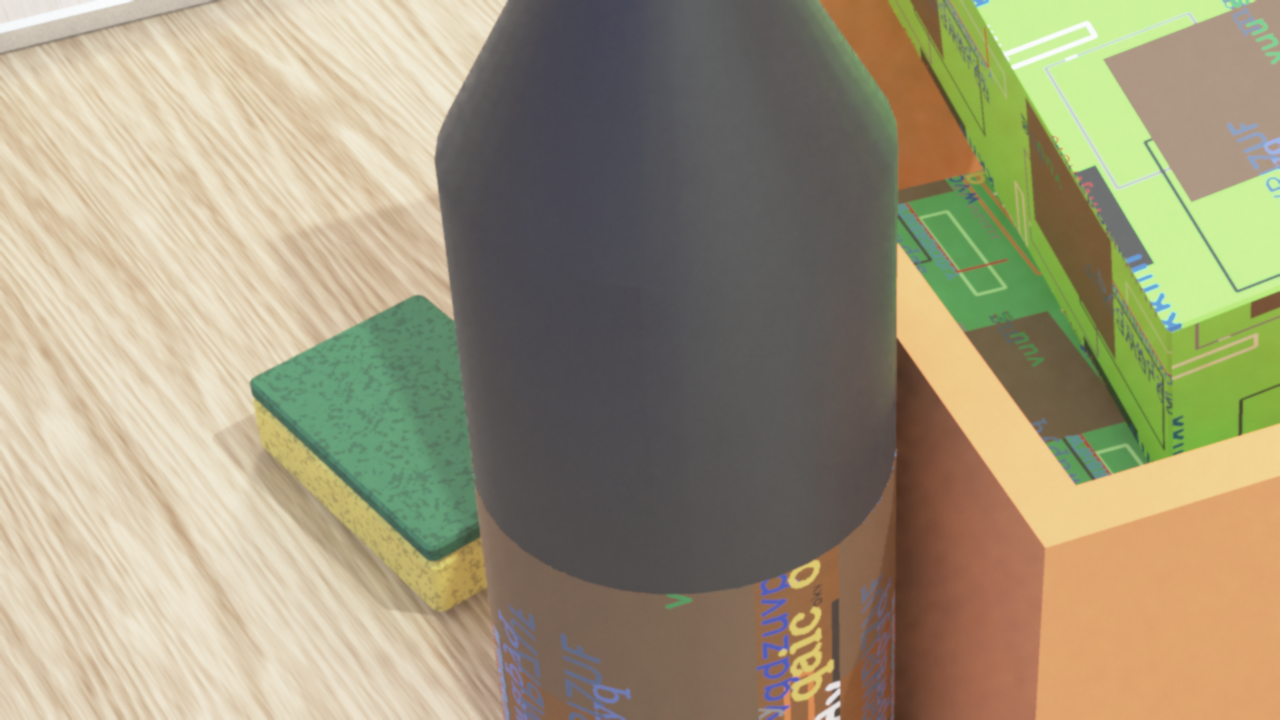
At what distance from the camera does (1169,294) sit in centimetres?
62.2

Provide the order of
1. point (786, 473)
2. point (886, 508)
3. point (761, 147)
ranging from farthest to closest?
point (886, 508)
point (786, 473)
point (761, 147)

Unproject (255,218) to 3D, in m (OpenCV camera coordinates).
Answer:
(-0.124, -0.046, 0.906)

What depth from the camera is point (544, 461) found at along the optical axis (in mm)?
536

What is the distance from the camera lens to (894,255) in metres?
0.54

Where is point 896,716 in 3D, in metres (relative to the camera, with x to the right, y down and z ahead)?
(0.060, 0.083, 0.654)

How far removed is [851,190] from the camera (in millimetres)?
509

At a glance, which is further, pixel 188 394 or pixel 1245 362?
pixel 188 394

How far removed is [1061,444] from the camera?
2.267ft

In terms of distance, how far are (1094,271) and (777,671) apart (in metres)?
0.15

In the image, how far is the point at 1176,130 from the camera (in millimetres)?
647

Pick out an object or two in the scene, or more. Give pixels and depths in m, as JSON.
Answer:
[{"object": "sponge", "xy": [385, 443], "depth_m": 0.780}]

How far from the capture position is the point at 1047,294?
29.01 inches

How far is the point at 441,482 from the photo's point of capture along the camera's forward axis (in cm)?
76.6

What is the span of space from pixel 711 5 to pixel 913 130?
361 millimetres

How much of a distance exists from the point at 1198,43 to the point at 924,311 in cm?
12.2

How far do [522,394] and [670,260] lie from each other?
49mm

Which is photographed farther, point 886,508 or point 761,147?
point 886,508
